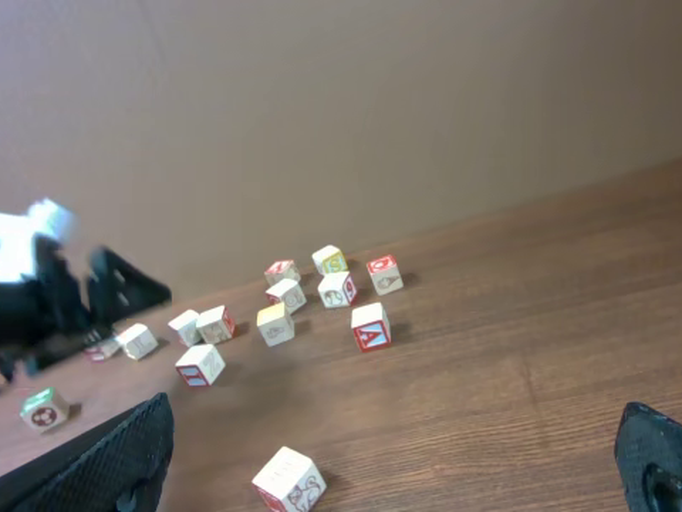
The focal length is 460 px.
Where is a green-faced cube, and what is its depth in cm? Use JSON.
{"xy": [44, 411], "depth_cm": 47.1}
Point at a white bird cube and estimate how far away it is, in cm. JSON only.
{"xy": [290, 484], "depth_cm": 28.3}
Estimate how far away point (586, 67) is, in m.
0.545
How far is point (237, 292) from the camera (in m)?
0.642
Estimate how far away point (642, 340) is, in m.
0.340
